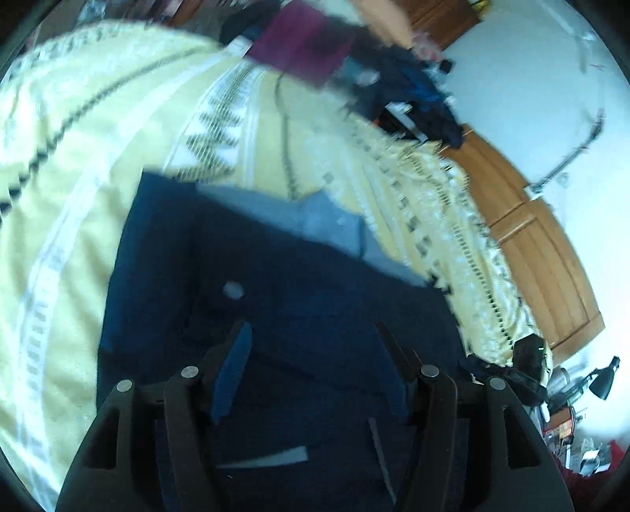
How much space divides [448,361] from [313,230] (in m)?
0.29

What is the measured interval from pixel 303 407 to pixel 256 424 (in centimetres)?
4.2

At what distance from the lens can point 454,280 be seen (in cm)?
56.5

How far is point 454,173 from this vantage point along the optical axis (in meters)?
1.01

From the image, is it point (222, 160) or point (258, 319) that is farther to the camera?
point (222, 160)

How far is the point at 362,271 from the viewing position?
29.4cm

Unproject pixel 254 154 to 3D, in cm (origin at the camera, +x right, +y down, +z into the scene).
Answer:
(-8.4, -15.3, 31.0)

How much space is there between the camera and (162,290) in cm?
13.9

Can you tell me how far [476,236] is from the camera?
799 millimetres

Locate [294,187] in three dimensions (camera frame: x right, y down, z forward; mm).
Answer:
(-26, -107, 329)

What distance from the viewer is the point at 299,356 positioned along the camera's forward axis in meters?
0.18

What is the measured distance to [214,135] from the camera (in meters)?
0.28

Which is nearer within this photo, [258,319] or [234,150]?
[258,319]

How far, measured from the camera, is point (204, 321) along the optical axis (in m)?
0.15

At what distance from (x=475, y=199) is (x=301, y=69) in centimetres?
117.0

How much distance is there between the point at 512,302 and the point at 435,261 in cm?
44.4

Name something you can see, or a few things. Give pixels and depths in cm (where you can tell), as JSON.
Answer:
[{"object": "white button", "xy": [233, 290], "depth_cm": 17.6}, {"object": "navy buttoned garment", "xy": [323, 315], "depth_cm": 21.9}, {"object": "lamp", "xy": [602, 378]}, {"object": "wooden headboard", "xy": [531, 244]}, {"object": "yellow patterned bedspread", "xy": [98, 165]}, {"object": "paler blue garment", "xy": [327, 224], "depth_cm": 31.4}]

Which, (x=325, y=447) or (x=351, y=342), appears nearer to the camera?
(x=325, y=447)
